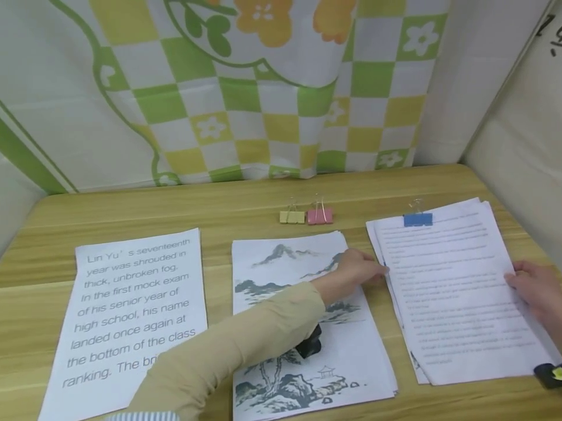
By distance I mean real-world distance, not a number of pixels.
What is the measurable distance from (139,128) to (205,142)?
12.2cm

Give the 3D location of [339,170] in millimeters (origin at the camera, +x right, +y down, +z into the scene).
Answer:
(145, -111, 708)

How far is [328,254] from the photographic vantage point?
52.9 cm

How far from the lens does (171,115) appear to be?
1.785 feet

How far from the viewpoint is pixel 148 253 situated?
1.785ft

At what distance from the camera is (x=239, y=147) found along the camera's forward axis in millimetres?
632

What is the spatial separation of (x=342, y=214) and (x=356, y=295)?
18.8 centimetres

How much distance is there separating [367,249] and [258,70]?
0.40 meters

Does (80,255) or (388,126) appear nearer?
(80,255)

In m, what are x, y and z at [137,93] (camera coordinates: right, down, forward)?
(-0.241, -0.220, 0.499)

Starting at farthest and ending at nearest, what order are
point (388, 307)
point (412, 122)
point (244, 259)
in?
point (412, 122) > point (244, 259) > point (388, 307)

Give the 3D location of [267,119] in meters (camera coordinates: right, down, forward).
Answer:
(-0.026, -0.198, 0.567)

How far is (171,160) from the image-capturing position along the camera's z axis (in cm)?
62.1

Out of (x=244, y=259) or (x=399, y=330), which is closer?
(x=399, y=330)

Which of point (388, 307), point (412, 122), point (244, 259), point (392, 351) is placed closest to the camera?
point (392, 351)

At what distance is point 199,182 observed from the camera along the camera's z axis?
2.247 feet

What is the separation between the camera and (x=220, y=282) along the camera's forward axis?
1.627ft

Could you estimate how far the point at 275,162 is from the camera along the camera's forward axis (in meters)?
0.64

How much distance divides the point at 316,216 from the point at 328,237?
6.0 cm

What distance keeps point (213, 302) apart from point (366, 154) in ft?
1.56

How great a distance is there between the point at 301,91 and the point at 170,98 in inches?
9.18

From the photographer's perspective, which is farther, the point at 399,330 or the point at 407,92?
the point at 407,92

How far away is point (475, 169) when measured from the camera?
0.68m
